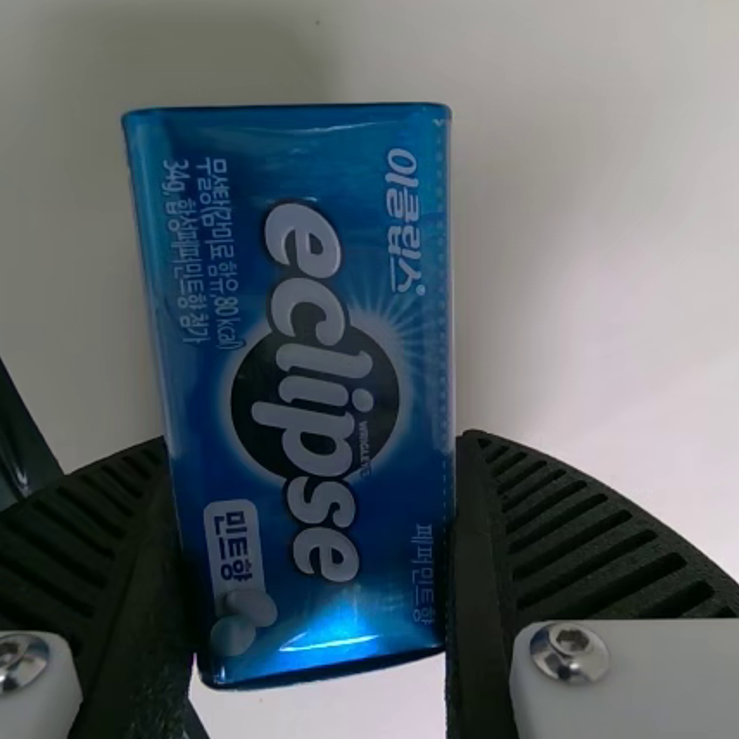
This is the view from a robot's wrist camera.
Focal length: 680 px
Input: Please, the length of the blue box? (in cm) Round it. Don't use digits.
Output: Seven centimetres.
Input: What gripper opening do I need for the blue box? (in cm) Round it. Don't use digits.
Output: Four centimetres.
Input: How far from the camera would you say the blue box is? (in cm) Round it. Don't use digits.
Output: Eight centimetres.
